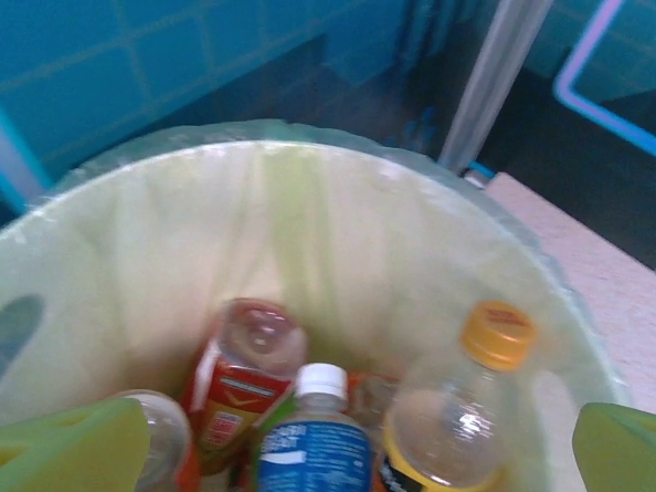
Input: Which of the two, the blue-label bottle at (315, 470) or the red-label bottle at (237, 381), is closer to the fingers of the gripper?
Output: Pretty sure it's the blue-label bottle.
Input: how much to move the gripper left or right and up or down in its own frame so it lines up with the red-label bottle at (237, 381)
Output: Move 8.0cm to the left and 12.5cm down.
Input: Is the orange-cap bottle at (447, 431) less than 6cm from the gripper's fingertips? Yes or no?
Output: No.
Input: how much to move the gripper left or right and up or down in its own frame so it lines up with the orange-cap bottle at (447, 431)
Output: Shift 4.4cm to the right and 9.7cm down.
